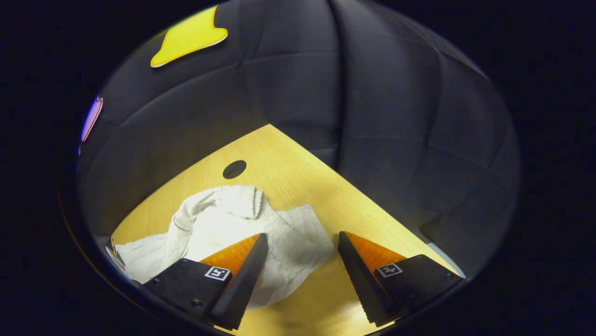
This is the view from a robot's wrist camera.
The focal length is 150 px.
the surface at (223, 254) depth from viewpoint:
8.7 centimetres
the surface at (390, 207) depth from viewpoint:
47.0 centimetres
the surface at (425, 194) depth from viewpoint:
35.8 centimetres
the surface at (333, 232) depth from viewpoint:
14.0 centimetres
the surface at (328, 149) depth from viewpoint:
49.9 centimetres
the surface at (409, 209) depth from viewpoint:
42.5 centimetres
